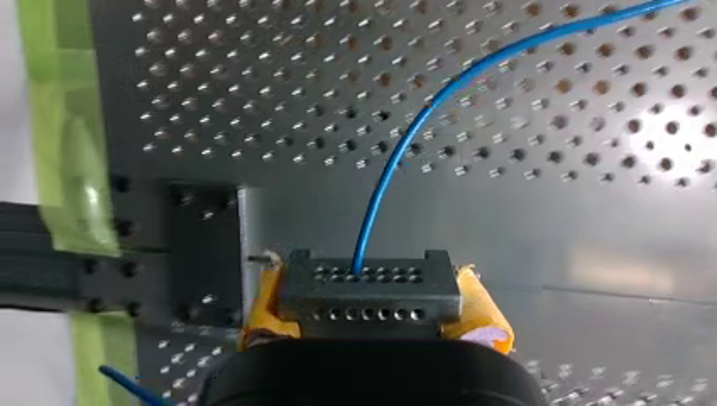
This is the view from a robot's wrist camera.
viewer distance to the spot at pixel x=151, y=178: 33.5 cm
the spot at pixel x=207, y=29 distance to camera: 30.7 cm
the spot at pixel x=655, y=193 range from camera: 29.0 cm
